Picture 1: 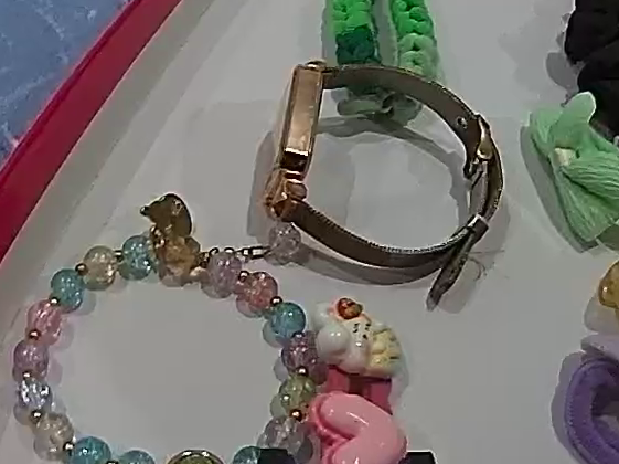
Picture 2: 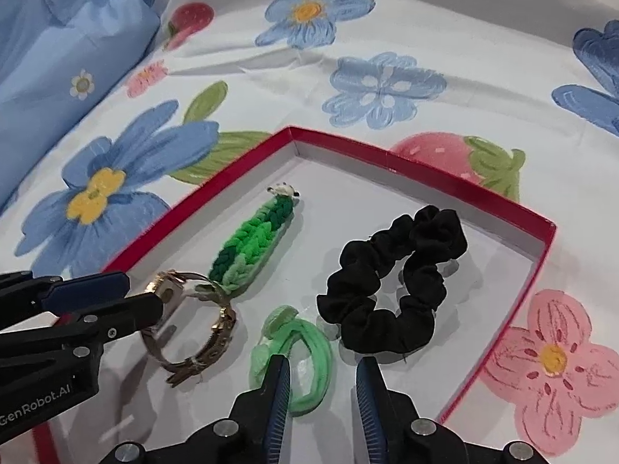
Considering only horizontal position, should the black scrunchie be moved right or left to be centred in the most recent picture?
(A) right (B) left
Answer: (B)
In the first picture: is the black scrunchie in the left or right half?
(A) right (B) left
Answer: (A)
